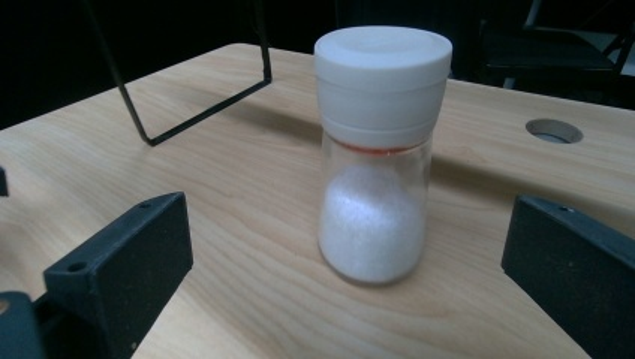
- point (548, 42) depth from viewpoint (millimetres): 1220
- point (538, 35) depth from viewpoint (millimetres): 1271
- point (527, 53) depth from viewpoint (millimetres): 1125
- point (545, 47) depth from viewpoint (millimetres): 1185
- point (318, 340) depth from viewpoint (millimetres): 210
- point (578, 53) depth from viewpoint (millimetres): 1110
